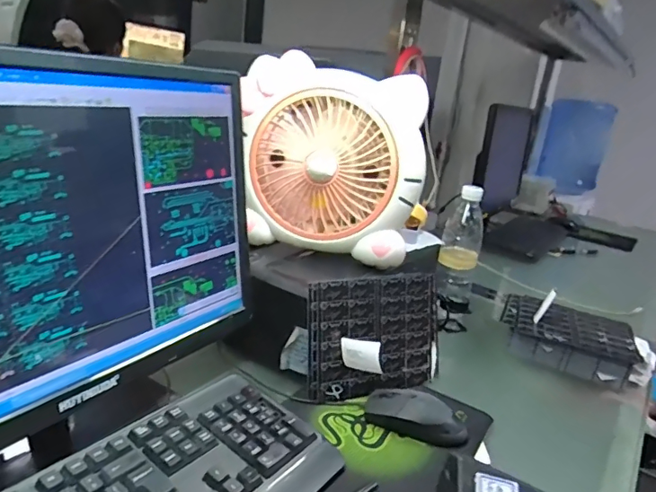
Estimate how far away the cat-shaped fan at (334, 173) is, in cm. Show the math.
Edges: (304, 53), (304, 248)
Real span ≈ 26.9 cm
Span in pixels = 248 - 53 = 195 px
Focal length ≈ 500 px
Distance = focal length * real span / span in pixels = 500 * 26.9 / 195 = 69.0 cm
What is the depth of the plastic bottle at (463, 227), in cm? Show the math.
Edges: (470, 184), (456, 270)
Real span ≈ 15.2 cm
Span in pixels = sqrt((470 - 456)^2 + (270 - 184)^2) = 87 px
Distance = focal length * real span / span in pixels = 500 * 15.2 / 87 = 87.4 cm
